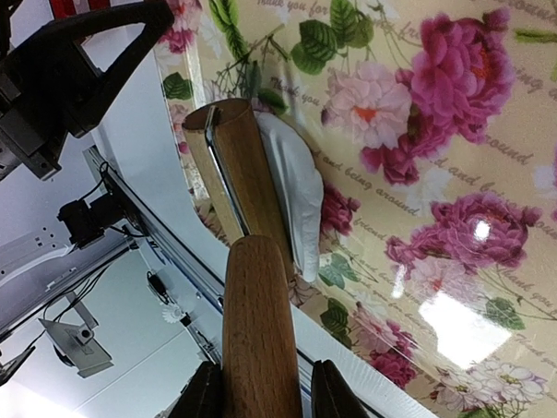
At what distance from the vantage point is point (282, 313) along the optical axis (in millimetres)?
108

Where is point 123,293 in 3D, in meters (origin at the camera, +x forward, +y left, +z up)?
(1.442, 0.786, -0.428)

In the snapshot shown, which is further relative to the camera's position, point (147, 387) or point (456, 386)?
point (147, 387)

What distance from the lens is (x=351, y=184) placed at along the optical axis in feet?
0.41

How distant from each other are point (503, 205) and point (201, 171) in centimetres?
11.3

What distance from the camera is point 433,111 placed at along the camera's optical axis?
0.269 ft

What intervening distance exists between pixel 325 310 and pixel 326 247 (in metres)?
0.06

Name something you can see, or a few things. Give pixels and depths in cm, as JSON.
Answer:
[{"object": "roller", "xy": [240, 166], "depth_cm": 12.3}]

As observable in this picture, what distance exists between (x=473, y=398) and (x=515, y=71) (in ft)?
0.55

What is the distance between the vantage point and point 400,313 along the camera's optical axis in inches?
5.72

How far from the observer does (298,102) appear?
122mm

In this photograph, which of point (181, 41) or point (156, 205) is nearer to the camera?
point (181, 41)

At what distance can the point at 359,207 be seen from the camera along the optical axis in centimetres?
12.8

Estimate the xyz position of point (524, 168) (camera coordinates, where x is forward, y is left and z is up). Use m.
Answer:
(0.068, -0.067, 0.011)

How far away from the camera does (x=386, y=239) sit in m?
0.13

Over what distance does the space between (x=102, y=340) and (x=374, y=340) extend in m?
1.68

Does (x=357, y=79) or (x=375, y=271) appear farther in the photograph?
(x=375, y=271)

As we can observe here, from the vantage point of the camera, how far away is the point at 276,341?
9.6cm
